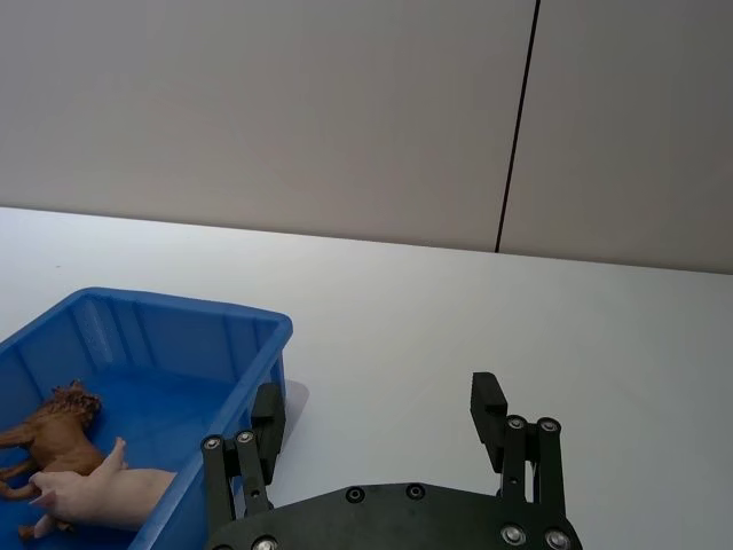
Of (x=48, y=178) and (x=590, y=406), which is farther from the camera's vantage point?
(x=48, y=178)

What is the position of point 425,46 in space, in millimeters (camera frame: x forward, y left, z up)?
(462, -63, 236)

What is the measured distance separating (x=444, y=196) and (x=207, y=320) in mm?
325

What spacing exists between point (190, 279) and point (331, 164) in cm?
21.1

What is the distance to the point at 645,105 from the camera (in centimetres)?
45.1

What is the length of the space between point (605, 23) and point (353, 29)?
0.244 metres

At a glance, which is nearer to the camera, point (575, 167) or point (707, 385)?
point (707, 385)

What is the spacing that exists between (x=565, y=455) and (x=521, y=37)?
15.14 inches

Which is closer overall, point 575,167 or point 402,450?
point 402,450

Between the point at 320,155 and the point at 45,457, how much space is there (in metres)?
0.398

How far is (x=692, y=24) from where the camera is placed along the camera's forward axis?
41.1 centimetres

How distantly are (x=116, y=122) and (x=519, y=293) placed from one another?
1.732ft

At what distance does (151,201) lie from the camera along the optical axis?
24.16 inches

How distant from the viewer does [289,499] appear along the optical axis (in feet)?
0.905

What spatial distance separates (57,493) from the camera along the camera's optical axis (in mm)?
240

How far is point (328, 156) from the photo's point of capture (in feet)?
1.773

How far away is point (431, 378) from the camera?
0.369 m

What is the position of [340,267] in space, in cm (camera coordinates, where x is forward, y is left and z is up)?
(51.9, 2.7, 0.9)

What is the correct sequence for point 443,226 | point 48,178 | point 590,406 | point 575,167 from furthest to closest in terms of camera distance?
1. point 48,178
2. point 443,226
3. point 575,167
4. point 590,406

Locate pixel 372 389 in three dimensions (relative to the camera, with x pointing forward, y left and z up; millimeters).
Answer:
(357, -7, -90)

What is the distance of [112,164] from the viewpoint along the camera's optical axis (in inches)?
23.36

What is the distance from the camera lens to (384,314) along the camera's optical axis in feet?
1.454

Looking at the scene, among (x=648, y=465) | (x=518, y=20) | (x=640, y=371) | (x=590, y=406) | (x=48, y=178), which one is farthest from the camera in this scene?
(x=48, y=178)
